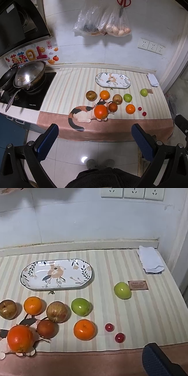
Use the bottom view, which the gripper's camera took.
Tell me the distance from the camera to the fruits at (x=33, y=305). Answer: The depth of the fruits at (x=33, y=305) is 0.570 m.
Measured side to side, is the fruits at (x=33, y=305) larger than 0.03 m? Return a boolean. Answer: True
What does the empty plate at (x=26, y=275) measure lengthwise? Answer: Lengthwise, the empty plate at (x=26, y=275) comes in at around 0.282 m.
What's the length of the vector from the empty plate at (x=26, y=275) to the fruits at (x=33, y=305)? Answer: Measured in 3D, the distance from the empty plate at (x=26, y=275) to the fruits at (x=33, y=305) is 0.177 m.
